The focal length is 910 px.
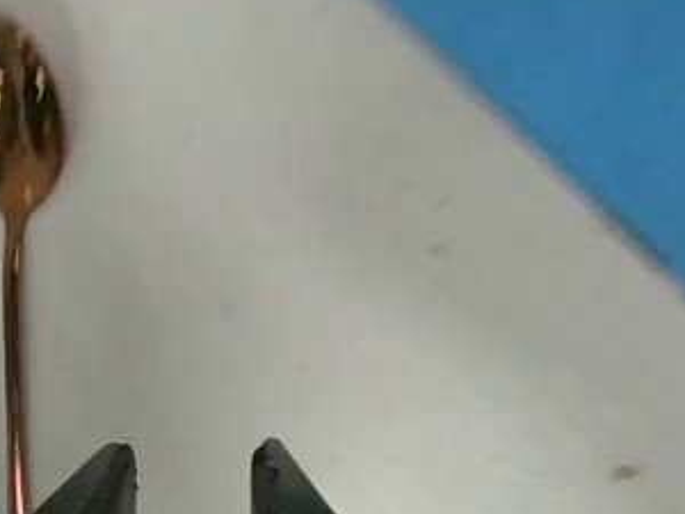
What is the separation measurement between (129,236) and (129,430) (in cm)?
5.5

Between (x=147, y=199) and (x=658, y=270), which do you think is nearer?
(x=658, y=270)

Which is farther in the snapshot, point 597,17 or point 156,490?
point 156,490

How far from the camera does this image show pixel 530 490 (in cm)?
22.8

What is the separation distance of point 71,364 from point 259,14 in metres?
0.107

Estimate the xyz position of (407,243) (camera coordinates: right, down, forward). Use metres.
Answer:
(0.016, -0.003, 0.229)

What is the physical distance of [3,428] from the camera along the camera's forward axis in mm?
254

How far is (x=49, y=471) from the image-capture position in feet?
0.827

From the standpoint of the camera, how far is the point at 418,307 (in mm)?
230

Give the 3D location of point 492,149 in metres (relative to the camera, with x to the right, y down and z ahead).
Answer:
(0.035, -0.025, 0.224)

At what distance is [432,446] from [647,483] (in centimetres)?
5.1

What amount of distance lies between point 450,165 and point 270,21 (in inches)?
2.27

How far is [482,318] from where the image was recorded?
0.227m

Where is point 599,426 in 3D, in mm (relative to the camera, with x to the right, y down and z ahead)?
(61, 41, 224)

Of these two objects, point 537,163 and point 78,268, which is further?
point 78,268

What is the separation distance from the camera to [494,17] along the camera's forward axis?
222mm

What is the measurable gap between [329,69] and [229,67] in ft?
0.085

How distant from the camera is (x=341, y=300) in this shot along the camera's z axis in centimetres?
23.3

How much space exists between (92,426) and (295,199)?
0.087m

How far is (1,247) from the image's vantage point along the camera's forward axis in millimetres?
250

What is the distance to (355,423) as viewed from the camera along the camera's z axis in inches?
9.25
